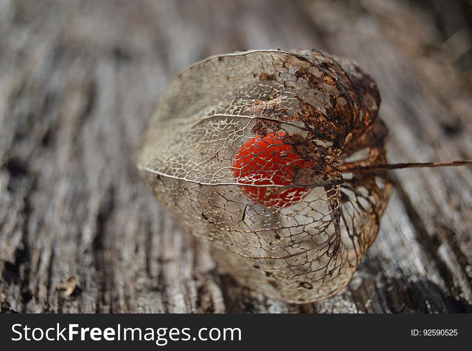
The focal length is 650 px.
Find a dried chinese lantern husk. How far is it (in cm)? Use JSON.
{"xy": [312, 132], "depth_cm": 11.0}
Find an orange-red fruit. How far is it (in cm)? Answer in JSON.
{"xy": [268, 170], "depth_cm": 10.8}
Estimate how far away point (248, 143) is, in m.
0.111
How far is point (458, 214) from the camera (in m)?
0.136
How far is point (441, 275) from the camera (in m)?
0.125
